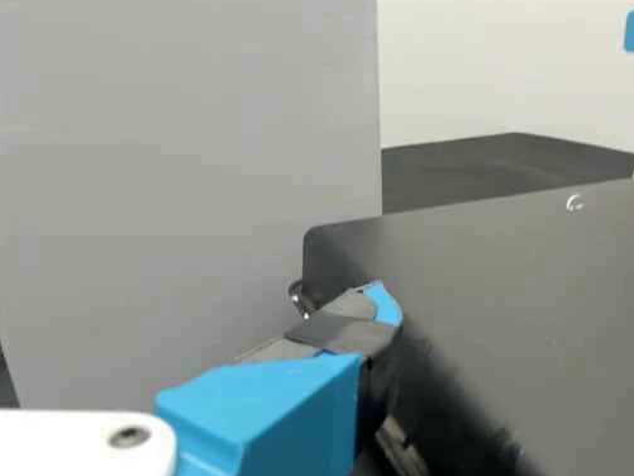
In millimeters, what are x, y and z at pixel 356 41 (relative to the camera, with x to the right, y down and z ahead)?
(26, -133, 384)

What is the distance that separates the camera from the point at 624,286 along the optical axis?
0.262 meters

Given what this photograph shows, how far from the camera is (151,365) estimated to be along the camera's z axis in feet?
1.248

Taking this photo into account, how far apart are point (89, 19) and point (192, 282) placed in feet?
0.557

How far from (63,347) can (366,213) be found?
8.88 inches

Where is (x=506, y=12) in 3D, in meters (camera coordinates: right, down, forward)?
(0.439, -0.524, 1.342)

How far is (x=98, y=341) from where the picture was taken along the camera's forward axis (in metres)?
0.361

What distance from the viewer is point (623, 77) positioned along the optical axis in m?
1.173

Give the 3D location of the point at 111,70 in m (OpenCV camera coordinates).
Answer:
(-0.117, -0.096, 0.321)

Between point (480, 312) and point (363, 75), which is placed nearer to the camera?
point (480, 312)

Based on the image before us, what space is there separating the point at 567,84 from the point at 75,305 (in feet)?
4.046

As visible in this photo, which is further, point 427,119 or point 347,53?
point 427,119

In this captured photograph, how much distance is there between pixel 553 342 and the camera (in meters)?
0.220

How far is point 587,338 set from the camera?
222 mm

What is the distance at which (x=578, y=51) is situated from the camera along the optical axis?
1243 millimetres

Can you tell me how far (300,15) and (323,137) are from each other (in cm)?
7.9

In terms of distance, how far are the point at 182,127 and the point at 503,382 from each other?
240 mm

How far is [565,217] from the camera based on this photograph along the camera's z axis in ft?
1.173

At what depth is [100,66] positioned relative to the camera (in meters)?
0.319

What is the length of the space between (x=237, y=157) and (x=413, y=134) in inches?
41.31

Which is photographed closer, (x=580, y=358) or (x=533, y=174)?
(x=580, y=358)

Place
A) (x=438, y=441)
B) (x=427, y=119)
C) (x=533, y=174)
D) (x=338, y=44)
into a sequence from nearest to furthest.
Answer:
(x=438, y=441), (x=338, y=44), (x=533, y=174), (x=427, y=119)

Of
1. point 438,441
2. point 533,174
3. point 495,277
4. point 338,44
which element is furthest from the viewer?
point 533,174
